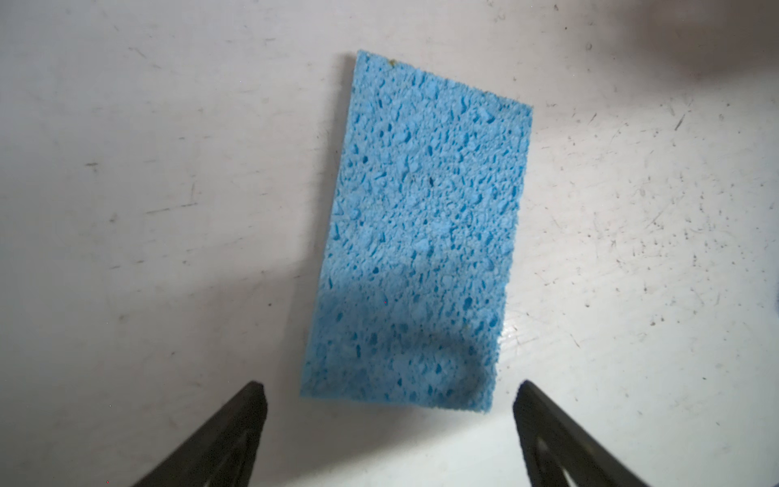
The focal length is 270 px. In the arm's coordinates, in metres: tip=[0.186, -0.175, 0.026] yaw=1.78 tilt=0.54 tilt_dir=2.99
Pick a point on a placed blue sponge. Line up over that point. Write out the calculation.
Placed blue sponge: at (407, 327)
Spot straight below the gripper: (380, 384)
Error right in the image ≈ 0.010 m
Error up in the image ≈ 0.018 m
Image right, in the arm's axes = (cos(yaw), sin(yaw)) = (cos(1.78), sin(1.78)) = (-0.208, 0.978)
Image up, in the arm's axes = (-sin(yaw), cos(yaw)) = (-0.978, -0.208)
Move = error right × image right + error up × image up = 0.010 × (-0.208, 0.978) + 0.018 × (-0.978, -0.208) = (-0.020, 0.006) m
New position = tip + move = (0.186, -0.175) + (-0.020, 0.006) = (0.166, -0.169) m
Distance to move = √((-0.020)² + 0.006²) = 0.021 m
Lined up to begin with (within 0.02 m)? 0.021 ≥ 0.02, so no
